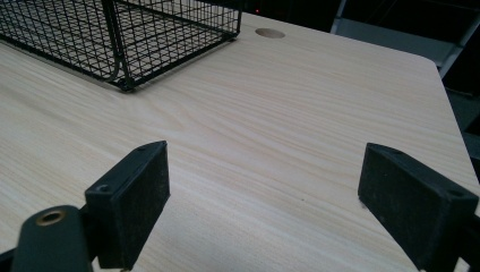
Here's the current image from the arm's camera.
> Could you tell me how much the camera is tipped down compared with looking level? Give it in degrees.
40 deg.
